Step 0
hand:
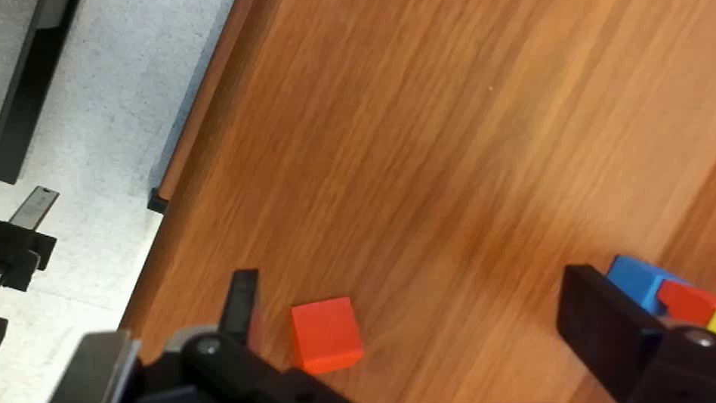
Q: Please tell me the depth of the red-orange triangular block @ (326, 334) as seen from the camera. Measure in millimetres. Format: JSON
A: {"result_mm": 252}
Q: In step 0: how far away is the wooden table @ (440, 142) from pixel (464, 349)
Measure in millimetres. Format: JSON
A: {"result_mm": 118}
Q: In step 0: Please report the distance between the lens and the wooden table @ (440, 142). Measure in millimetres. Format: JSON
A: {"result_mm": 255}
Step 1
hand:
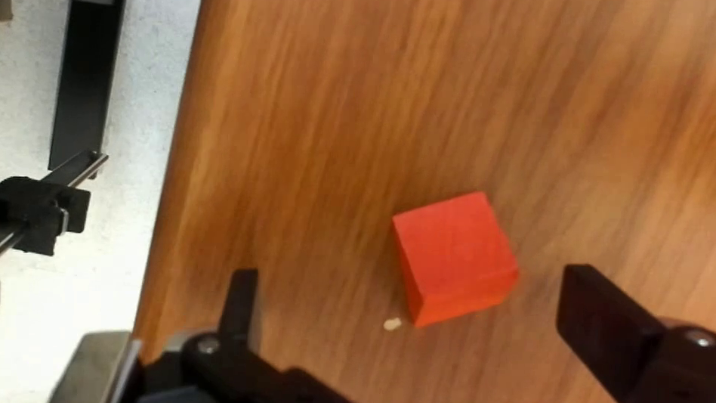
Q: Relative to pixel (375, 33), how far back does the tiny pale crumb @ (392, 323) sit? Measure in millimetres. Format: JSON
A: {"result_mm": 31}
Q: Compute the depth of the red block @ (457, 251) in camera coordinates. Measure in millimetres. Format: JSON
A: {"result_mm": 158}
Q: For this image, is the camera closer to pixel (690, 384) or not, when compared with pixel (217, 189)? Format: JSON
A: {"result": true}
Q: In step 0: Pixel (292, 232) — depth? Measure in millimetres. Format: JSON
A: {"result_mm": 242}
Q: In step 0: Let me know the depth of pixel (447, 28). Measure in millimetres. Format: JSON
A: {"result_mm": 238}
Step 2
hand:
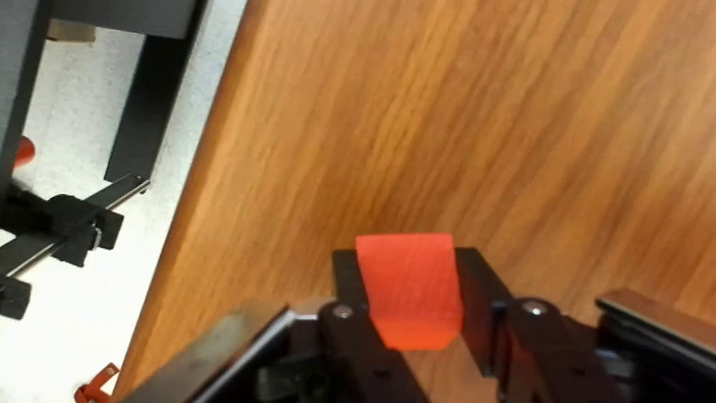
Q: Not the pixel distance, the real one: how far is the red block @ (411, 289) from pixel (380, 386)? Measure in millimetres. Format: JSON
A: {"result_mm": 65}
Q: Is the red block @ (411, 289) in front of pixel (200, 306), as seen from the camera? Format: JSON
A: {"result": true}
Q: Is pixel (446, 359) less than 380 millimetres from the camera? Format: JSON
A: {"result": true}
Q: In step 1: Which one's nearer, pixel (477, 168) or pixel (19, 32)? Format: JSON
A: {"result": "pixel (477, 168)"}
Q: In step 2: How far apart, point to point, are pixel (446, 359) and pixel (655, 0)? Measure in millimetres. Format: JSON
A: {"result_mm": 137}
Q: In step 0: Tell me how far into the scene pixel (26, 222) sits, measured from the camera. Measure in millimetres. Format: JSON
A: {"result_mm": 344}
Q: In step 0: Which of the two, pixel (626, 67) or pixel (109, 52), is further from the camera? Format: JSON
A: {"result": "pixel (109, 52)"}
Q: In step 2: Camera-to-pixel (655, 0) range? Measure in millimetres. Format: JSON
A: {"result_mm": 181}
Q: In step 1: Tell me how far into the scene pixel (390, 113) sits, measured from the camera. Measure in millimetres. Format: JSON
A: {"result_mm": 155}
